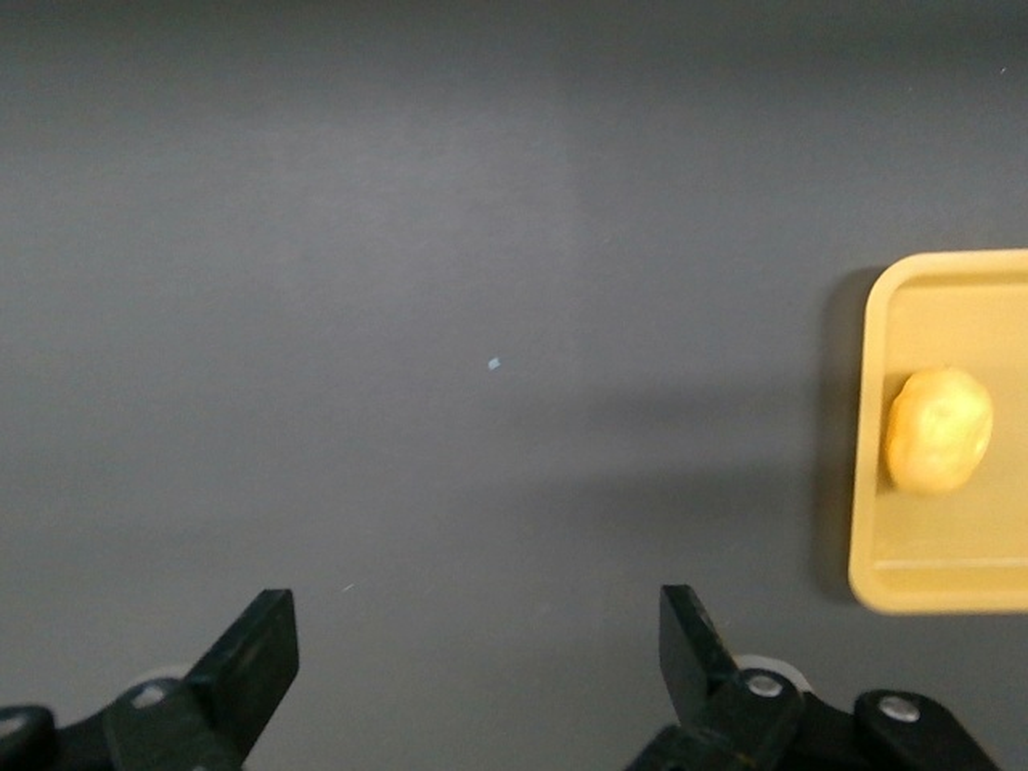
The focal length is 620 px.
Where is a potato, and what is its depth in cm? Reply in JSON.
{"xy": [940, 432], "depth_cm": 40.0}
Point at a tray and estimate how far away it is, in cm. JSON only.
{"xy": [874, 482], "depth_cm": 43.9}
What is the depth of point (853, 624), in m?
0.48
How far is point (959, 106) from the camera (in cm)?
41.6
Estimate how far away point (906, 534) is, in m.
0.46
